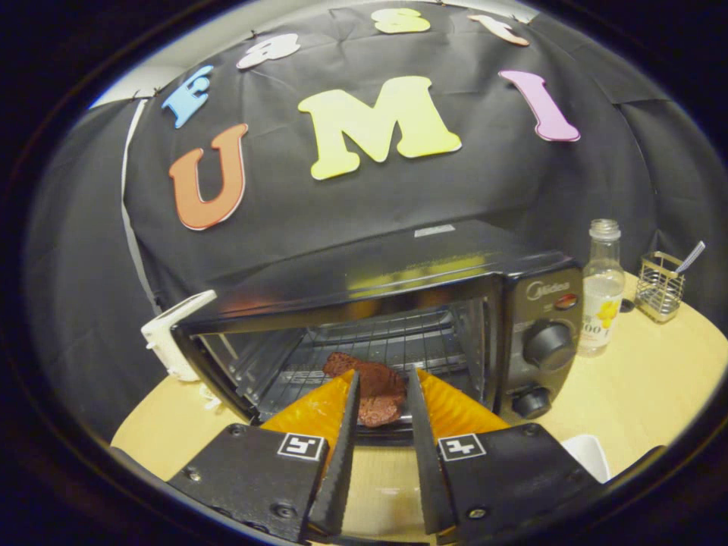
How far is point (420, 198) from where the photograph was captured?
52.0 cm

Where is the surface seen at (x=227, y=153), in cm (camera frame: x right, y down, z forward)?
(-39.7, -38.6, 53.7)

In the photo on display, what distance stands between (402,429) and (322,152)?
624 millimetres

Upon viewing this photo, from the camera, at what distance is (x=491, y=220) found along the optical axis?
0.507 metres

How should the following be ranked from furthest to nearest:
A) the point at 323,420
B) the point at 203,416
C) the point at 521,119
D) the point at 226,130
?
1. the point at 226,130
2. the point at 521,119
3. the point at 203,416
4. the point at 323,420

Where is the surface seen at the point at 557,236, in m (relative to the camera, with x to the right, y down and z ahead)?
(0.505, -0.113, 0.484)

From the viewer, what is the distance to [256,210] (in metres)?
0.571

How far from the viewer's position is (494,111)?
42.7 centimetres

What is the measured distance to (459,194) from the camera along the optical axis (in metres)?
0.505

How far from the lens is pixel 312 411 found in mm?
98

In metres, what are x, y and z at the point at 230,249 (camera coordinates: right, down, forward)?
(-0.375, -0.077, 0.604)

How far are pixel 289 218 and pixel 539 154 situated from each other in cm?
67.3

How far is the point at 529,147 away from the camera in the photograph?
0.434m

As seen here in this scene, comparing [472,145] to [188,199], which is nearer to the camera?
[472,145]

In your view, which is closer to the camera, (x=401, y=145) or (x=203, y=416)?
(x=203, y=416)

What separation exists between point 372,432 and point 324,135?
2.168 ft

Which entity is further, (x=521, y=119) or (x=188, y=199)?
(x=188, y=199)

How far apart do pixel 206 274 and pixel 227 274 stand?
3.48 inches

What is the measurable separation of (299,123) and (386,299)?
24.24 inches

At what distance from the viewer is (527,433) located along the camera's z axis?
0.054 m

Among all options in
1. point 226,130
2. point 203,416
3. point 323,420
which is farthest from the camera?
point 226,130

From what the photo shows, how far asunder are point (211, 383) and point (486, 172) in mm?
667

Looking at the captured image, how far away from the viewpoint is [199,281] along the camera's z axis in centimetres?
64.5
